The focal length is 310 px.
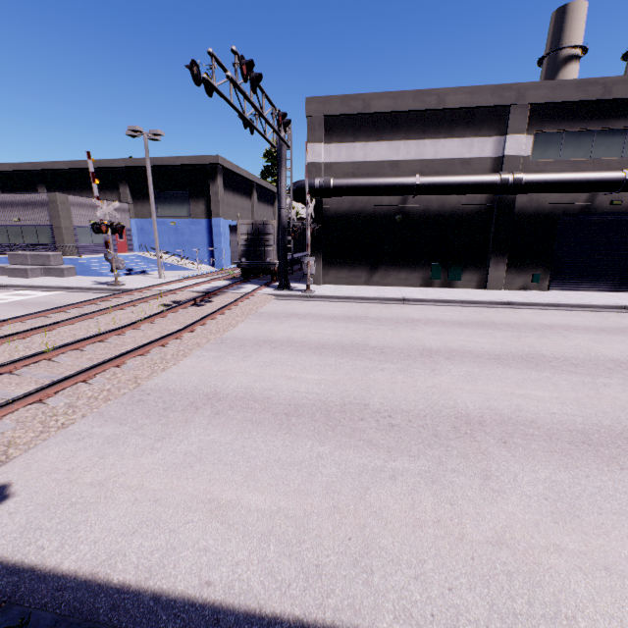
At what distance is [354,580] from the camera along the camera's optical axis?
305cm

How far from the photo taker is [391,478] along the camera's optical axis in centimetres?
436

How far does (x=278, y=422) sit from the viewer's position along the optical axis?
5.66 m

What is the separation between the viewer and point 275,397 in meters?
6.54

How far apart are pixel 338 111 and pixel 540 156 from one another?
453 inches

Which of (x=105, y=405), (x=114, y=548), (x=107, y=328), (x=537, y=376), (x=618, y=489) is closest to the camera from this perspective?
(x=114, y=548)

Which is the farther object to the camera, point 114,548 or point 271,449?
point 271,449

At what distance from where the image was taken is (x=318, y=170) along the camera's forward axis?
19.0m

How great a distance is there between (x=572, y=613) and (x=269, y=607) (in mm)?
2696

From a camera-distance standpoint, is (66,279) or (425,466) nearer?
(425,466)

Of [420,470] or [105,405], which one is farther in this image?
[105,405]

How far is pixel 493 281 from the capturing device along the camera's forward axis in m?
18.8

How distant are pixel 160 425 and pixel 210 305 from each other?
967 cm

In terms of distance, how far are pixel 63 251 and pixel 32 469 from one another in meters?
28.5

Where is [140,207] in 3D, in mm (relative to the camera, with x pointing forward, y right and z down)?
(33188, -18305, -11253)

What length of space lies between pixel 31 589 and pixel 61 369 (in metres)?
5.86

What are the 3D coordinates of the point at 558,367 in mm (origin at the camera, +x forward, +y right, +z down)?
(8180, 6378, 1393)

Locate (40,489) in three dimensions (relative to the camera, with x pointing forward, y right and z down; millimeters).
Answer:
(4133, -3597, 2305)

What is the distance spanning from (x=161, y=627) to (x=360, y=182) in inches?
728

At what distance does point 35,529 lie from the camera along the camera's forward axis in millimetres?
3564

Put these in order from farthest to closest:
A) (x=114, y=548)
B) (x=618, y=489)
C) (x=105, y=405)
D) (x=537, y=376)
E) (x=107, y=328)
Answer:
(x=107, y=328) > (x=537, y=376) > (x=105, y=405) > (x=618, y=489) > (x=114, y=548)

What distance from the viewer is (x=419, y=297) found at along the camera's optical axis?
16.2 m

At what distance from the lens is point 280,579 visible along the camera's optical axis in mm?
3055
